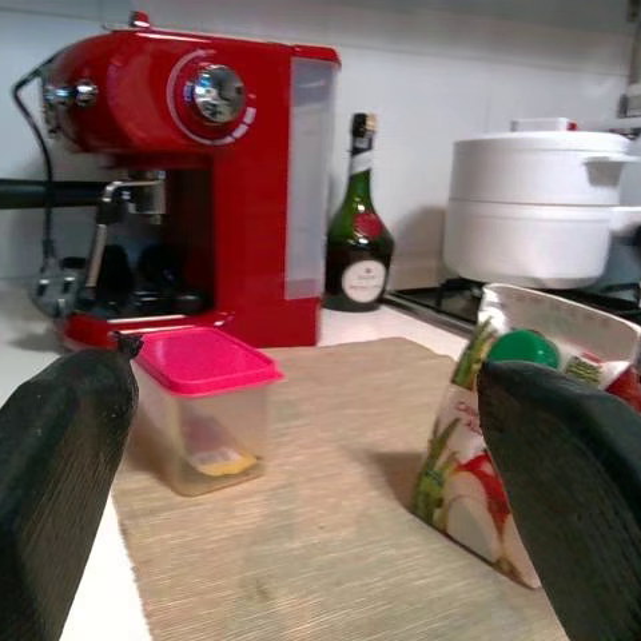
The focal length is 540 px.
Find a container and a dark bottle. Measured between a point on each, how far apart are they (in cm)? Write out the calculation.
Container: at (204, 381), depth ≈ 27.1 cm
Dark bottle: at (358, 237), depth ≈ 65.9 cm
Offset in the image plane ≈ 20.0 cm
Depth offset = 65.9 − 27.1 = 38.8 cm
Straight-line distance = √(offset in the image plane² + depth offset²) = √(20.0² + 38.8²) = 43.7 cm
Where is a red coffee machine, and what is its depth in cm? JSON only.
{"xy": [210, 126], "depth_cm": 44.9}
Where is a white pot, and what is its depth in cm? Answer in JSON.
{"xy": [530, 167], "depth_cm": 59.1}
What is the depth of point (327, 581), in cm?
22.6
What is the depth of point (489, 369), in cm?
9.8
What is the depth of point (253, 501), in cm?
28.2
